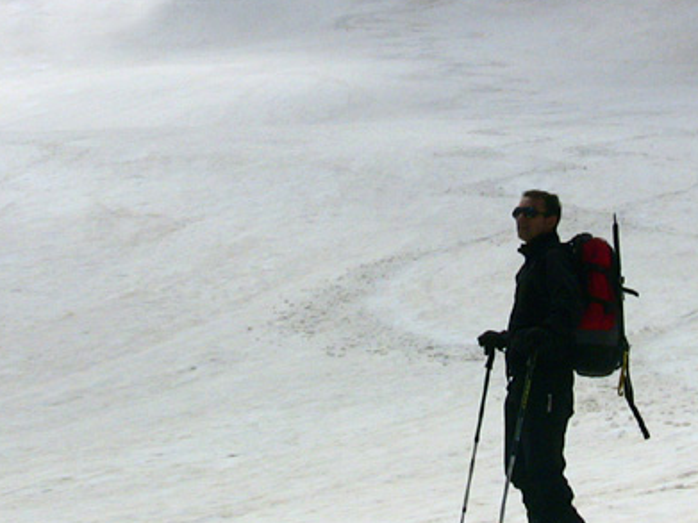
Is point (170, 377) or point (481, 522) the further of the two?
point (170, 377)

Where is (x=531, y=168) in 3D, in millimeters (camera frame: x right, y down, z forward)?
(2997, -1526, 19132)

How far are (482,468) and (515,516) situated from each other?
1356 mm

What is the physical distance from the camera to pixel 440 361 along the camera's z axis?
11.8 meters

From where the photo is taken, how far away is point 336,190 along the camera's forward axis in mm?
18014

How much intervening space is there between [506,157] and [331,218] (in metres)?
4.54

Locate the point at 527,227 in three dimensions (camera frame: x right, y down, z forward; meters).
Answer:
(0.87, -0.16, 5.66)

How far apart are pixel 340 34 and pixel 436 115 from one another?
2036cm

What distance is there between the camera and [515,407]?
5.72 meters

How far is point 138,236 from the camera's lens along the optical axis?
16.2 metres

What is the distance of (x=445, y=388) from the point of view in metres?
11.1

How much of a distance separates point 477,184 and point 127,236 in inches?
215

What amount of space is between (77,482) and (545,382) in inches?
190

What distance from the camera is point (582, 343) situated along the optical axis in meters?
5.49

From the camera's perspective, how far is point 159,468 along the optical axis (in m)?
9.42

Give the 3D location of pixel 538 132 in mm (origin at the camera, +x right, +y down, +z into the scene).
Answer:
(3688, -2502, 22613)

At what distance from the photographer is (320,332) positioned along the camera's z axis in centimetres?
1280

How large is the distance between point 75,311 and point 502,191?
6976 millimetres

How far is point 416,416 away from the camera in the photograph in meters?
10.4
